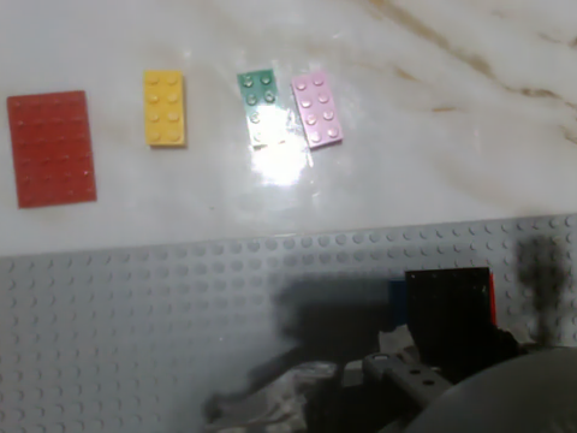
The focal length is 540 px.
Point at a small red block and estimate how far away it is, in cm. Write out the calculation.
Pixel: (47, 116)
Edge pixels: (45, 94), (58, 204)
Size in the image = √((58 − 45)² + (204 − 94)²) = 111 px
True size ≈ 4.8 cm
Distance = focal length × true size ÷ size in the image = 540 × 4.8 ÷ 111 = 23.4 cm
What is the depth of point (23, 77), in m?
0.23
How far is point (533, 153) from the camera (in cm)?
26.5
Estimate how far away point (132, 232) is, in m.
0.24
